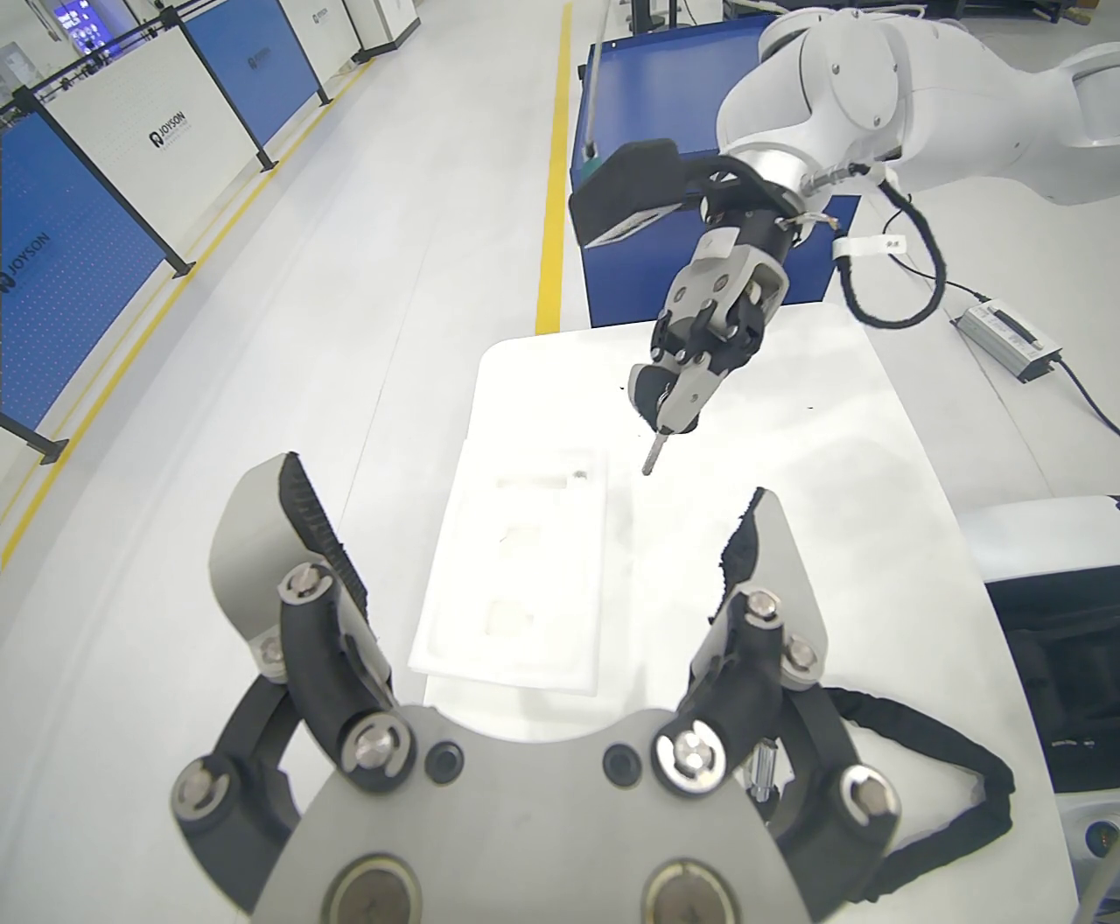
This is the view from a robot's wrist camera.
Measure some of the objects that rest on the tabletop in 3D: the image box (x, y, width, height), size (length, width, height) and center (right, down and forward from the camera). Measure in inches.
white plastic tray: [409, 440, 198, 255], [11.2, 7.8, 1.6], [-1.8, 4.4, 19.8] in

